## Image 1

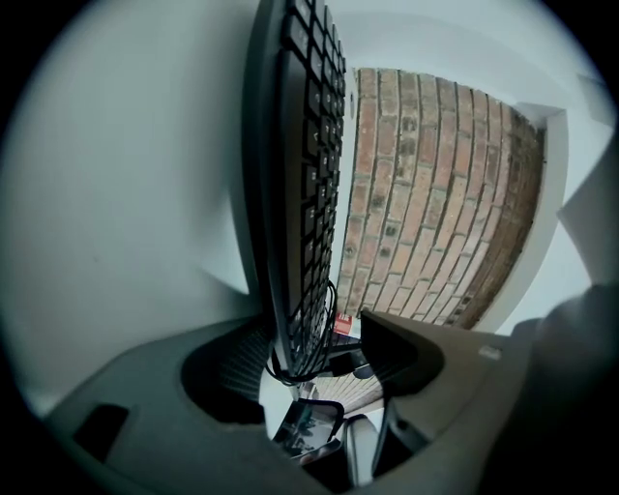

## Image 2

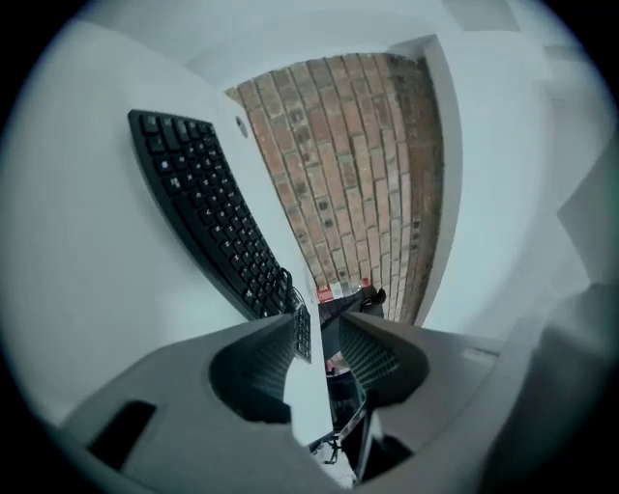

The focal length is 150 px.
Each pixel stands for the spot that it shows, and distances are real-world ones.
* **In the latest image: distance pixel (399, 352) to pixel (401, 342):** 4 mm
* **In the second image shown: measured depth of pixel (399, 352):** 42 mm
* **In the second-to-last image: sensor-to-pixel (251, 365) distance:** 59 mm
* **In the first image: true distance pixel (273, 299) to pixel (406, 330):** 57 mm
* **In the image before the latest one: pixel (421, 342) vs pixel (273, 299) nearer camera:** pixel (421, 342)
